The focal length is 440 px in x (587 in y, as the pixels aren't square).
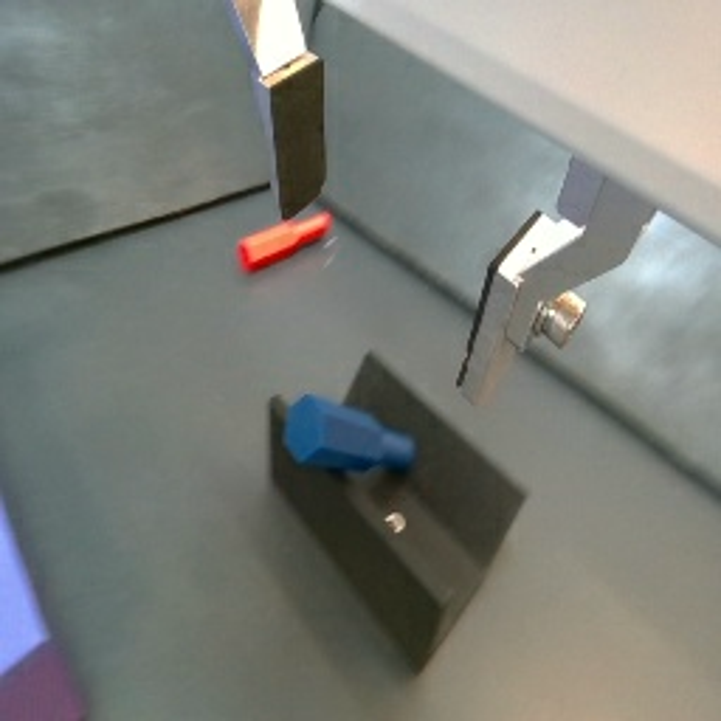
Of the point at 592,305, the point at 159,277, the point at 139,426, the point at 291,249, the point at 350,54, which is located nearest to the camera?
the point at 139,426

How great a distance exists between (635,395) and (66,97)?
0.525m

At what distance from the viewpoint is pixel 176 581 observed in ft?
0.733

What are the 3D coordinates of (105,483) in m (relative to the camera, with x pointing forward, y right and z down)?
(0.254, -0.143, 0.052)

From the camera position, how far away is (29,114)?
15.03 inches

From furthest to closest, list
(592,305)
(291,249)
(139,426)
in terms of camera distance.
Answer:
(291,249) > (592,305) > (139,426)

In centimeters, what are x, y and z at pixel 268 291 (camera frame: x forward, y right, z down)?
(39.6, -7.4, -4.9)

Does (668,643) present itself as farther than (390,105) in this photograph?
No

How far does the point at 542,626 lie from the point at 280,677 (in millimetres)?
137

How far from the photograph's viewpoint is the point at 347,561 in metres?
0.230

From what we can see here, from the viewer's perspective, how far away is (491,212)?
1.374 feet

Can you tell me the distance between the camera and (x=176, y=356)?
1.079 ft

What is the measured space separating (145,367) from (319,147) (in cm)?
22.1

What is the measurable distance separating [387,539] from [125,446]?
174 millimetres

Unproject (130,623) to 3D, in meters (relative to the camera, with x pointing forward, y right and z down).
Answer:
(0.208, -0.105, 0.093)

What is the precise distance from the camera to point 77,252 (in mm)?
399

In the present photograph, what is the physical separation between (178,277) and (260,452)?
177 mm

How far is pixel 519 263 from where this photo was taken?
0.101 meters

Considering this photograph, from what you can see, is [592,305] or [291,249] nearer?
[592,305]

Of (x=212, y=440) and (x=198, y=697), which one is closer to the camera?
(x=198, y=697)

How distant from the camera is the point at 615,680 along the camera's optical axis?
0.718 ft

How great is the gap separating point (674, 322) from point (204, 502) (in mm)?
353

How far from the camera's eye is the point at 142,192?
17.07 inches
